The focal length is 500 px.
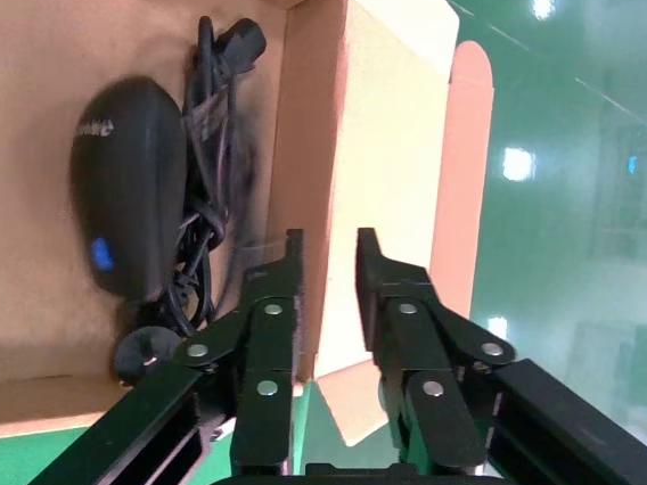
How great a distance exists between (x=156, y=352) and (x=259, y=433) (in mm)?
175

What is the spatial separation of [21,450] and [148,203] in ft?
0.465

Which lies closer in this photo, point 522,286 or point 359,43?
point 359,43

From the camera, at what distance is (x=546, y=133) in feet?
1.733

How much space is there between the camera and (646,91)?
2.244 ft

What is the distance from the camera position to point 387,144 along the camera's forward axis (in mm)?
372

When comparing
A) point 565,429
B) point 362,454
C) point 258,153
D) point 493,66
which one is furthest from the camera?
point 493,66

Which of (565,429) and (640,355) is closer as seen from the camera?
(565,429)

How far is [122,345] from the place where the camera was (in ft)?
0.772

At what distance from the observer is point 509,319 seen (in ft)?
1.673

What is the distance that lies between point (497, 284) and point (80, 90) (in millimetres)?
401

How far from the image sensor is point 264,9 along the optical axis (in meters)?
0.299

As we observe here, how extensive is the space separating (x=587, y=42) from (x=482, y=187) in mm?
259

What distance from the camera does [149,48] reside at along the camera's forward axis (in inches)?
10.12

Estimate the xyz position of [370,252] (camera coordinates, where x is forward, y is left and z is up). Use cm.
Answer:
(13.7, -1.3, -0.3)

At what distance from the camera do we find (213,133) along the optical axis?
0.253 metres

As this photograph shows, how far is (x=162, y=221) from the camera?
216 millimetres

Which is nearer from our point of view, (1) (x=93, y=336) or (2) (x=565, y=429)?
(2) (x=565, y=429)

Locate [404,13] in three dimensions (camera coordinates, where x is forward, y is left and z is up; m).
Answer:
(0.370, -0.060, 0.170)

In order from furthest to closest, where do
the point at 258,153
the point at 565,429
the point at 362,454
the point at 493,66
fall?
the point at 493,66 > the point at 362,454 > the point at 258,153 > the point at 565,429

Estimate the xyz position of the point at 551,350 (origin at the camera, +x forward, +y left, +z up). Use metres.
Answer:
(0.574, -0.260, -0.123)

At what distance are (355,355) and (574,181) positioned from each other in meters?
0.379

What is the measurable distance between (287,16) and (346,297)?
0.184m
